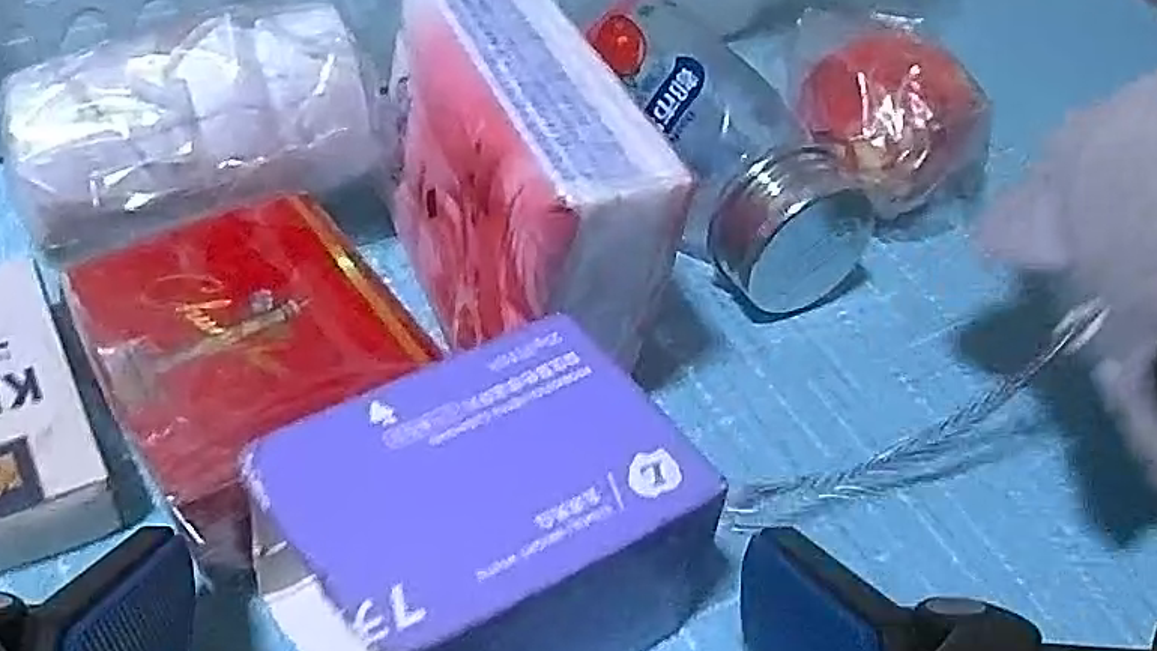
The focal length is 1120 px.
Q1. Imagine showing someone this image flipped left-to-right; which object would they see farther left, the white roll or the small bottle seen at 706,113?
A1. the small bottle

Q2. For the red wrapped ball to have a smaller x coordinate than the white roll, which way must the x-axis increase across the image: left or right?
A2. left

Q3. To drag the red wrapped ball away from the small bottle seen at 706,113, should I pull it rightward in the picture?
A3. yes

